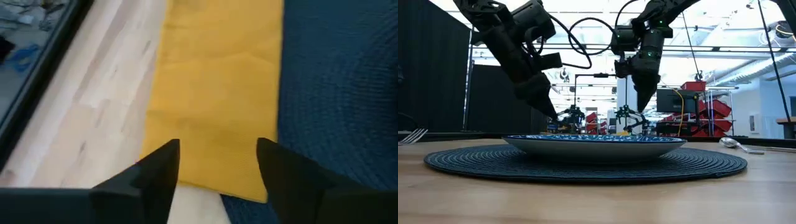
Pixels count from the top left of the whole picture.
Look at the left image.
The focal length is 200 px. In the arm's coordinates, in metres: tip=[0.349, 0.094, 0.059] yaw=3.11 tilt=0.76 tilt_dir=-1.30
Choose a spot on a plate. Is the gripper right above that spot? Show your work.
Plate: pixel (337, 93)
Where the gripper would land: (232, 162)
Error right in the image: about 0.084 m
Error up in the image: about 0.050 m
Image right, in the arm's axes = (cos(yaw), sin(yaw)) = (cos(3.11), sin(3.11)) = (-1.000, 0.032)
Image up, in the arm's axes = (-sin(yaw), cos(yaw)) = (-0.032, -1.000)
Move = error right * image right + error up * image up = 0.084 * (-1.000, 0.032) + 0.050 * (-0.032, -1.000) = (-0.086, -0.047) m
New position = tip + move = (0.349, 0.094) + (-0.086, -0.047) = (0.263, 0.047) m
Length of the move = sqrt((-0.086)^2 + (-0.047)^2) = 0.098 m
Lined up (within 0.02 m)? 0.098 >= 0.02, so no
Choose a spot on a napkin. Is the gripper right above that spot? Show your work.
Napkin: pixel (217, 87)
Where the gripper would land: (232, 162)
Error right in the image: about -0.010 m
Error up in the image: about 0.068 m
Image right, in the arm's axes = (cos(yaw), sin(yaw)) = (cos(3.11), sin(3.11)) = (-1.000, 0.032)
Image up, in the arm's axes = (-sin(yaw), cos(yaw)) = (-0.032, -1.000)
Move = error right * image right + error up * image up = -0.010 * (-1.000, 0.032) + 0.068 * (-0.032, -1.000) = (0.008, -0.068) m
New position = tip + move = (0.349, 0.094) + (0.008, -0.068) = (0.357, 0.026) m
Length of the move = sqrt(0.008^2 + (-0.068)^2) = 0.068 m
Lined up (within 0.02 m)? 0.068 >= 0.02, so no
